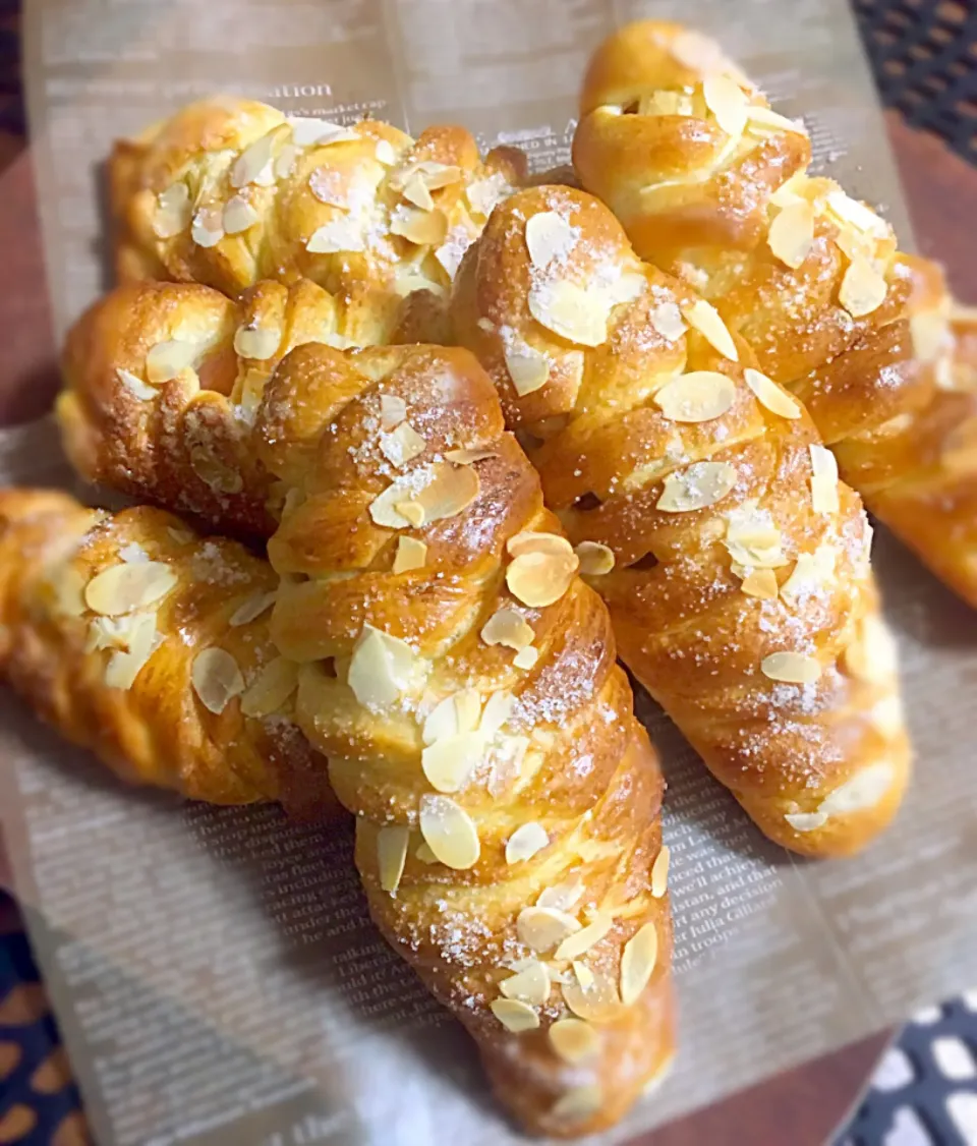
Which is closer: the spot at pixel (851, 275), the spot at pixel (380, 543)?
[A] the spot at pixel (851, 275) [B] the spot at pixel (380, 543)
[B] the spot at pixel (380, 543)
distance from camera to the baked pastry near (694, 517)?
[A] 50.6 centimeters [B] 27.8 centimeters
[B] 27.8 centimeters
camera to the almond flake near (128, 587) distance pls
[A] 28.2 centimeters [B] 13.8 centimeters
[A] 28.2 centimeters
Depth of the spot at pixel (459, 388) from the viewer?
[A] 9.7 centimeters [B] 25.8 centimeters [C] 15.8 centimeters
[B] 25.8 centimeters
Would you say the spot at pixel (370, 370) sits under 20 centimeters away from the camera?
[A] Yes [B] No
[B] No
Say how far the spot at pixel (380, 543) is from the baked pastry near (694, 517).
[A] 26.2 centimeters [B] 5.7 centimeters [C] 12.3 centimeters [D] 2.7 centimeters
[B] 5.7 centimeters
